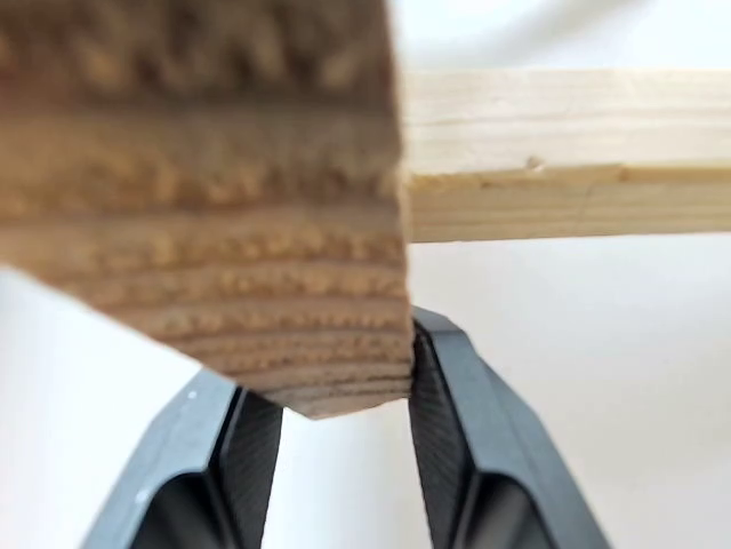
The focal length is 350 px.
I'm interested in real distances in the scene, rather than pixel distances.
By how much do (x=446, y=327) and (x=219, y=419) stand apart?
0.156 feet

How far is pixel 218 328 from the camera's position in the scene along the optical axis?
0.189 feet

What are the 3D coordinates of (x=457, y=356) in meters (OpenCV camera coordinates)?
(0.020, 0.012, 0.067)

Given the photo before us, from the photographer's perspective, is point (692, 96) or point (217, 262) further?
point (692, 96)

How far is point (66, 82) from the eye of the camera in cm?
3.0

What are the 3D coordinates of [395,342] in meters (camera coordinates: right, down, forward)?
(0.008, 0.009, 0.066)

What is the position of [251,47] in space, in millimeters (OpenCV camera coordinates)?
(-9, -22, 31)

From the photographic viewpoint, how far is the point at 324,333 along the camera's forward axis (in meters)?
0.061

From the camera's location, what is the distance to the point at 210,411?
6.2 cm

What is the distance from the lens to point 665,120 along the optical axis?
0.070 m

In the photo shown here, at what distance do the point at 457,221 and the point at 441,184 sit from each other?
0.033ft

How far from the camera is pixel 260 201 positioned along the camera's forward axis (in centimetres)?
4.1

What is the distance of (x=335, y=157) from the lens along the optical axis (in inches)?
1.50

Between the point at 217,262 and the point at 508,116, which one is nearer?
the point at 217,262

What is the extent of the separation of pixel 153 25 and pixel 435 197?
0.053 m

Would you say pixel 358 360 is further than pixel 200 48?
Yes

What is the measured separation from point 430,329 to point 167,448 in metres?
0.052

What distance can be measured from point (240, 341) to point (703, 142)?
0.321 feet

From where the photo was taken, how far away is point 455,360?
0.066 meters

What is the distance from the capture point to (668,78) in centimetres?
7.4

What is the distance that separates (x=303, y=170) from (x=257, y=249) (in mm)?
13
